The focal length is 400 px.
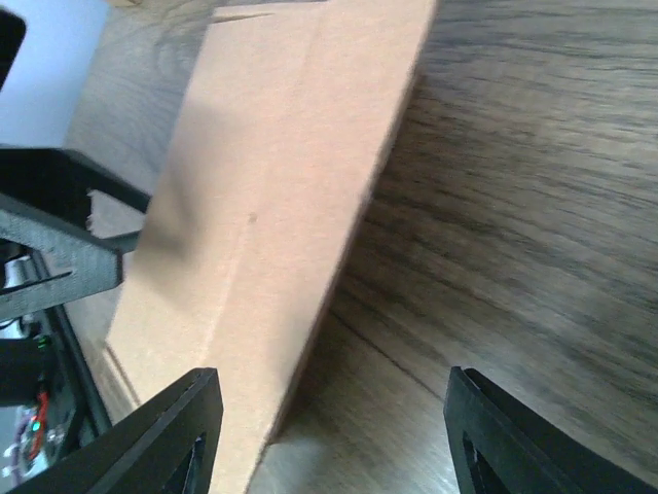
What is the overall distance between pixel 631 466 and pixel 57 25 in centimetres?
72.5

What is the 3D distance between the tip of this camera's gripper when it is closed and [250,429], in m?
0.05

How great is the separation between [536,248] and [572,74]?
0.06 metres

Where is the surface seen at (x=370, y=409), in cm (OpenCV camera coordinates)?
(1.7, 6.4, 15.8)

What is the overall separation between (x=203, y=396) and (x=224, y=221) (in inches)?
3.50

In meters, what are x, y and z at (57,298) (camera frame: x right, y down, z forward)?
(-0.100, 0.019, 0.147)

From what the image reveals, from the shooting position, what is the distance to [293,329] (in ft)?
0.41

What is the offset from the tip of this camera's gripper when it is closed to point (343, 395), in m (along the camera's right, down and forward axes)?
(0.005, 0.028, 0.073)

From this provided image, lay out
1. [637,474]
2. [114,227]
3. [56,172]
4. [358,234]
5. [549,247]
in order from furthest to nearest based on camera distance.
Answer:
[114,227] → [56,172] → [358,234] → [549,247] → [637,474]

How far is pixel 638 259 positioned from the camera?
4.37 inches

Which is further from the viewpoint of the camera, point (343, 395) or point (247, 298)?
point (343, 395)

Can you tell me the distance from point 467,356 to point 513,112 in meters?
0.09

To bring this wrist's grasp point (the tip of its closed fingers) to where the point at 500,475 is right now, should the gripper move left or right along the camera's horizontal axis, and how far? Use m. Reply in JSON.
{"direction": "right", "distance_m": 0.027}

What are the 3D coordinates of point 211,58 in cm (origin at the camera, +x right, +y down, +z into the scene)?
(-5.5, -9.0, 19.0)

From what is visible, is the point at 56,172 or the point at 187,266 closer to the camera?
the point at 187,266

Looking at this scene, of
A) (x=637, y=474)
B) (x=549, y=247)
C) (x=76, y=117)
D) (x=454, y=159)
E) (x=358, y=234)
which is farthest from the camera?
(x=76, y=117)

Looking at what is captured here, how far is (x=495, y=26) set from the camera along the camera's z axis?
15.3 centimetres

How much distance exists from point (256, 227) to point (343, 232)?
41mm

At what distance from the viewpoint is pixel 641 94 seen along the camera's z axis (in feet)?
0.39

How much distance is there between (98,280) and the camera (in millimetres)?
148

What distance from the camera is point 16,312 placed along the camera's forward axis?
0.14 m

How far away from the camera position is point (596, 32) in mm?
129

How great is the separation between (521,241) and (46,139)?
0.68 m

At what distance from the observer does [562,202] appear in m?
0.13

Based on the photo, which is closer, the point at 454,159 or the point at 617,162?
the point at 617,162

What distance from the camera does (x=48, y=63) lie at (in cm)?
55.4

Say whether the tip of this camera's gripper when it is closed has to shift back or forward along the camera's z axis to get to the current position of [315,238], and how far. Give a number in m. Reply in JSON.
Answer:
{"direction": "forward", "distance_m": 0.030}
